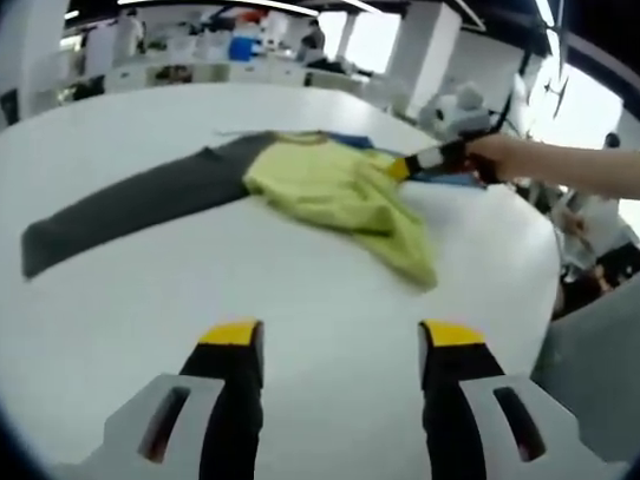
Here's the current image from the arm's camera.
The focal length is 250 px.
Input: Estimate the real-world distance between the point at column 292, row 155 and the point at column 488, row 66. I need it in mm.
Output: The distance from the point at column 292, row 155 to the point at column 488, row 66 is 5051mm.
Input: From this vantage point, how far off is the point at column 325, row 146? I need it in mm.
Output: Along the camera's viewing axis, the point at column 325, row 146 is 459mm out.
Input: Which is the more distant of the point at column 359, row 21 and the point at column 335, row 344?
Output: Of the point at column 359, row 21 and the point at column 335, row 344, the one farther from the camera is the point at column 359, row 21.
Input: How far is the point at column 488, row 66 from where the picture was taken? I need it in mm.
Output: In this image, the depth of the point at column 488, row 66 is roughly 2996mm.
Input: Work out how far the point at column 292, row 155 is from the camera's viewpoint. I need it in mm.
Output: The photo places the point at column 292, row 155 at a depth of 398mm.
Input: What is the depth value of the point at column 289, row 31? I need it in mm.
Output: By my estimate, the point at column 289, row 31 is 4524mm from the camera.
